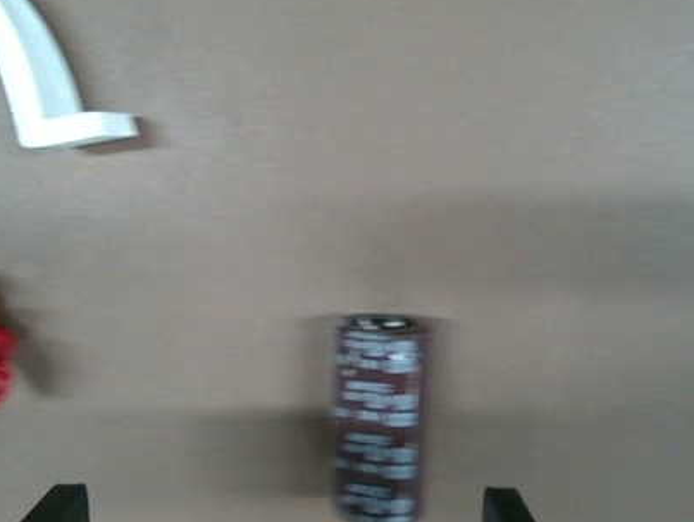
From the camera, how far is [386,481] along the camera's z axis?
0.198m

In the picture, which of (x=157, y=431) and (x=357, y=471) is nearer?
(x=357, y=471)

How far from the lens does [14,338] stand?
8.87 inches

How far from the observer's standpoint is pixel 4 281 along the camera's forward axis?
8.79 inches

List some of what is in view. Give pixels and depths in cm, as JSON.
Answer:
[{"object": "dark capacitor", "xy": [381, 419], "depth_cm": 19.7}]

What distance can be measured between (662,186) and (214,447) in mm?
171

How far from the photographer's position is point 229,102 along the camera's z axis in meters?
0.214

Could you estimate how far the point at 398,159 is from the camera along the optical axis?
215 millimetres

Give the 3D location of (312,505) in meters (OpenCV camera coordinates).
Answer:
(-0.012, 0.085, 0.230)

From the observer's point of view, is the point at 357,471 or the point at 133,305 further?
the point at 133,305

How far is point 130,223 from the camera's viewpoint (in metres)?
0.220

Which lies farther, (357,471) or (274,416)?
(274,416)

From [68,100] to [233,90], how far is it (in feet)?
0.170

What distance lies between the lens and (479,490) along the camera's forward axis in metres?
0.228

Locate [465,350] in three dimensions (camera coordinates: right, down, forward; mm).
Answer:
(39, 30, 222)

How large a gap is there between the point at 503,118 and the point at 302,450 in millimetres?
129

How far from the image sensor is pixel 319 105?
21.4 centimetres

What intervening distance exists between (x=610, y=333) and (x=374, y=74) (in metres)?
0.113
